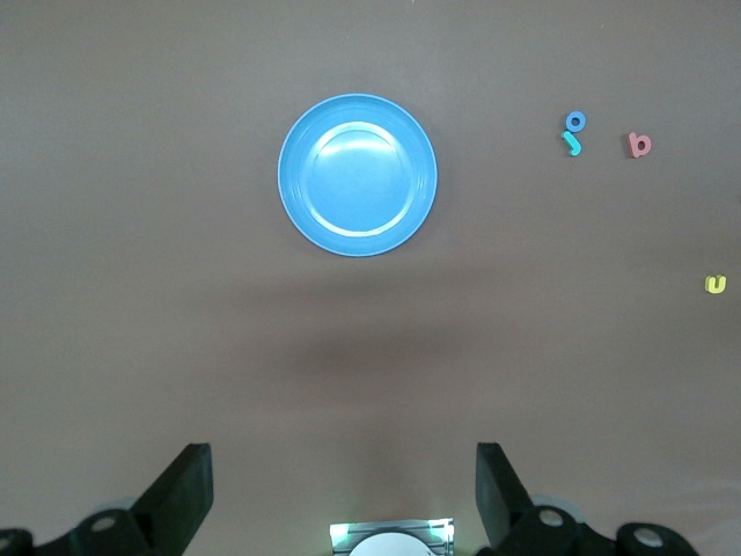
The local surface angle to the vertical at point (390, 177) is 88 degrees.
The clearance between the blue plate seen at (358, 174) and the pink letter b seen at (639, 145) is 25.0 cm.
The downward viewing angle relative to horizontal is 77 degrees.
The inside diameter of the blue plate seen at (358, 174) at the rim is 18.4 cm.
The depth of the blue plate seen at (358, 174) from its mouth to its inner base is 1.6 cm.
